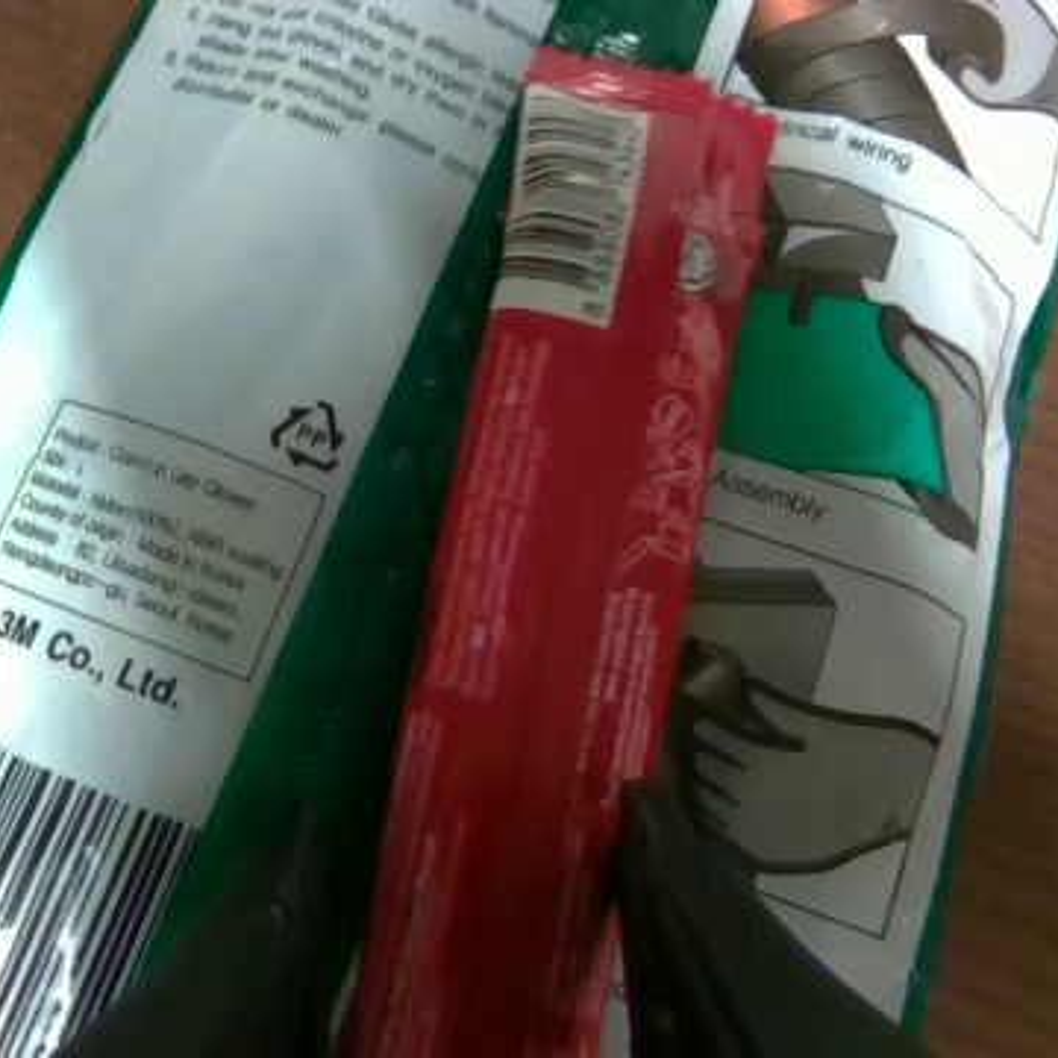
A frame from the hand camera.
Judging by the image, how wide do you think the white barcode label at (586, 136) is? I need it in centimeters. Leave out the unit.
1.5

